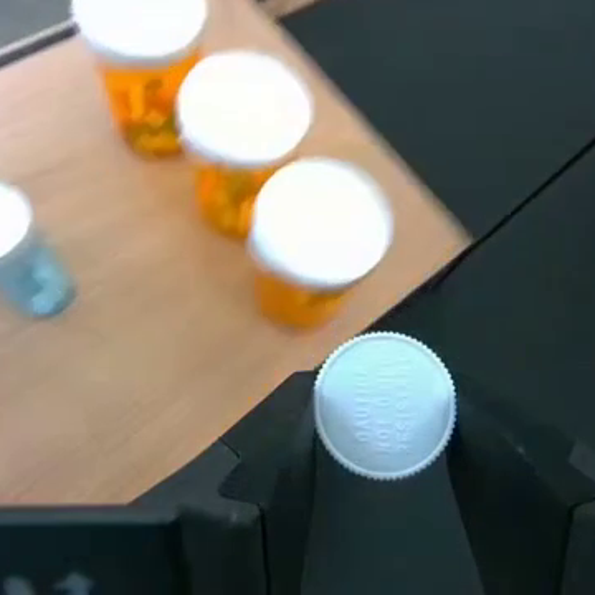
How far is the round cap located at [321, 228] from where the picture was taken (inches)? 6.6 in
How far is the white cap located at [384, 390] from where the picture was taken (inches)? 3.6 in
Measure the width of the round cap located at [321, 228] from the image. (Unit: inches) 1.7 in
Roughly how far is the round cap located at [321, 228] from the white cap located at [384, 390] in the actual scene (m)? 0.085 m
